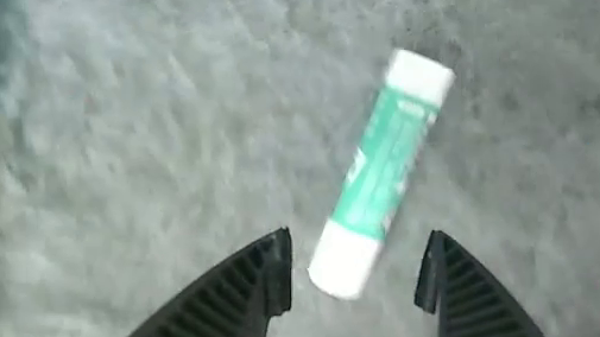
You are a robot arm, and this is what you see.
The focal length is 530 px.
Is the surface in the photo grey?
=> Yes, it's grey.
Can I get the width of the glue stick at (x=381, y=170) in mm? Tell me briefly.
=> About 21 mm, judging by the image.
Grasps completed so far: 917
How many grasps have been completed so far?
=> 917 grasps
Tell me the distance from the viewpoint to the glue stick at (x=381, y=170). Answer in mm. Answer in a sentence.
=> That's 191 mm.
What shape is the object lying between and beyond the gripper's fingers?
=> It is a long, narrow cylinder.
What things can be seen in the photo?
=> A green and white glue stick, two black gripper fingers and a grey surface.
